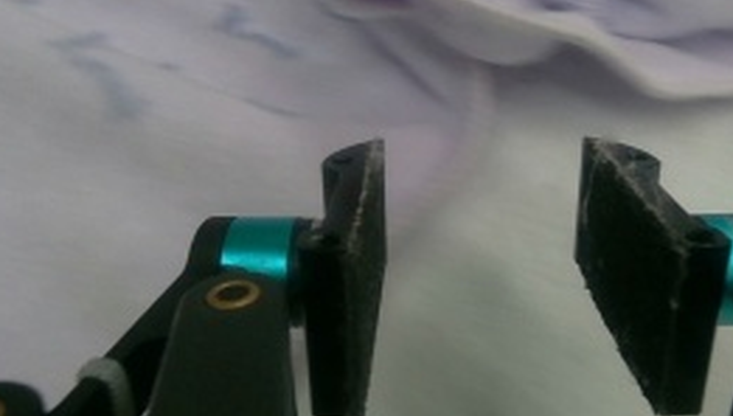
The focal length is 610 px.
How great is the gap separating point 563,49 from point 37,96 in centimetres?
13.8

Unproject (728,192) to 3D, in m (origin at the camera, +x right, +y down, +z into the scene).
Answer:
(0.084, -0.003, 0.134)

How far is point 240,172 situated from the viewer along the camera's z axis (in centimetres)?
14.7

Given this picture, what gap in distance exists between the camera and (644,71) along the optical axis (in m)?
0.139

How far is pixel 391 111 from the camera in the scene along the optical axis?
153mm

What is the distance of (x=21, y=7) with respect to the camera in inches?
7.06

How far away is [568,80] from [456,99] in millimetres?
30

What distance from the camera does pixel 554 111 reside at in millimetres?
148

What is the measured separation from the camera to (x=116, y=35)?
171 mm

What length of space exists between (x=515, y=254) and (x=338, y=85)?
0.204ft

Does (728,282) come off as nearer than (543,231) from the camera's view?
Yes

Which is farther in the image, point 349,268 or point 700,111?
point 700,111

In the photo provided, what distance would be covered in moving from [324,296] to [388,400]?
0.176ft

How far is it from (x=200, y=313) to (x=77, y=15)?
141 mm

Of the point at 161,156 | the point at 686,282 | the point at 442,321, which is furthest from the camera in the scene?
the point at 161,156

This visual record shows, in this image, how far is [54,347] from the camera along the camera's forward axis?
12.9cm

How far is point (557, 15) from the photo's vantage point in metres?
0.140

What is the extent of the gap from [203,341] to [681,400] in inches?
2.28

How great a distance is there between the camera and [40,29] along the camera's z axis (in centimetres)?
17.5

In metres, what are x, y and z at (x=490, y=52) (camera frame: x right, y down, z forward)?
(0.031, -0.039, 0.147)

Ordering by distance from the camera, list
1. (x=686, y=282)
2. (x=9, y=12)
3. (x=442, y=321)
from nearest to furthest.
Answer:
(x=686, y=282), (x=442, y=321), (x=9, y=12)

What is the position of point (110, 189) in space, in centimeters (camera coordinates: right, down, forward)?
(-5.9, -0.5, 14.7)
